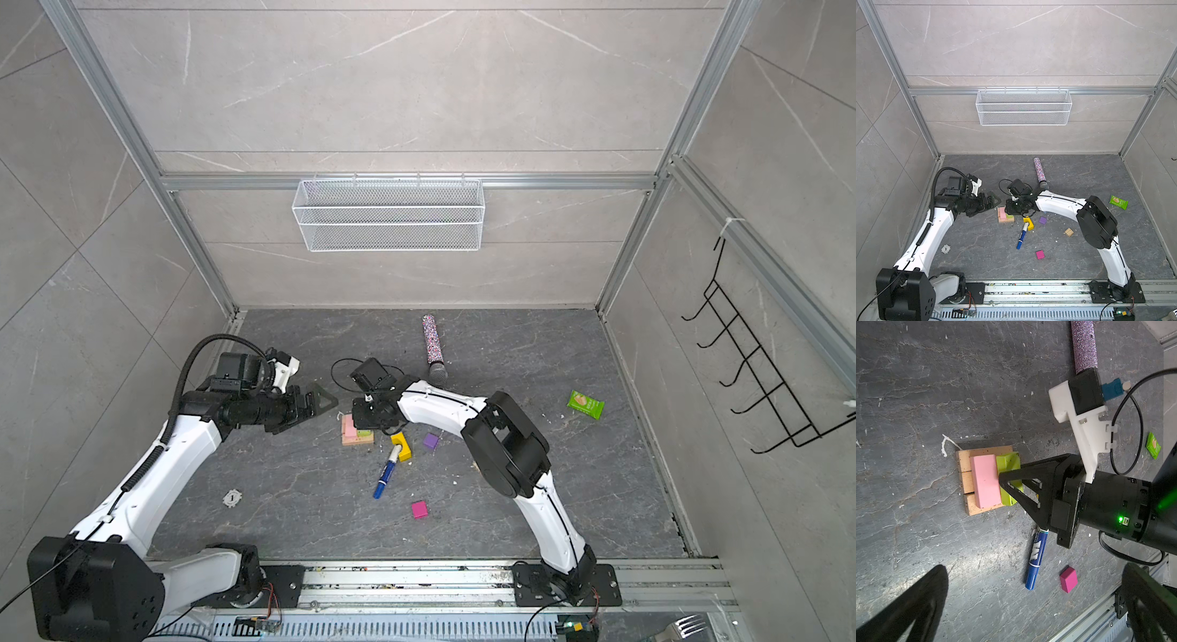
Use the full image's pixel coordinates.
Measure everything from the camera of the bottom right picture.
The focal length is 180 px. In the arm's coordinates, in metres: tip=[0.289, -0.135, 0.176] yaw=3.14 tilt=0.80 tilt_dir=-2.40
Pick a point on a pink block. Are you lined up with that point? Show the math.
Pink block: at (986, 480)
Spot straight below the gripper: (953, 520)
Error right in the picture ≈ 0.030 m
Error up in the picture ≈ 0.046 m
Picture right, in the arm's axes = (cos(yaw), sin(yaw)) = (cos(3.14), sin(3.14)) = (-1.000, 0.002)
Picture up, in the arm's axes = (-sin(yaw), cos(yaw)) = (-0.002, -1.000)
Move = error right × picture right + error up × picture up = 0.030 × (-1.000, 0.002) + 0.046 × (-0.002, -1.000) = (-0.030, -0.046) m
Target = tip + move = (0.289, -0.135) + (-0.030, -0.046) = (0.259, -0.181) m
Distance to move = √((-0.030)² + (-0.046)²) = 0.055 m
Lined up (within 0.02 m)? 0.055 ≥ 0.02, so no
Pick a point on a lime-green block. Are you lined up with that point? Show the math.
Lime-green block: at (1008, 463)
Spot straight below the gripper: (953, 520)
Error right in the picture ≈ 0.060 m
Error up in the picture ≈ 0.068 m
Picture right, in the arm's axes = (cos(yaw), sin(yaw)) = (cos(3.14), sin(3.14)) = (-1.000, 0.002)
Picture up, in the arm's axes = (-sin(yaw), cos(yaw)) = (-0.002, -1.000)
Move = error right × picture right + error up × picture up = 0.060 × (-1.000, 0.002) + 0.068 × (-0.002, -1.000) = (-0.060, -0.068) m
Target = tip + move = (0.289, -0.135) + (-0.060, -0.068) = (0.229, -0.203) m
Distance to move = √((-0.060)² + (-0.068)²) = 0.091 m
Lined up (within 0.02 m)? 0.091 ≥ 0.02, so no
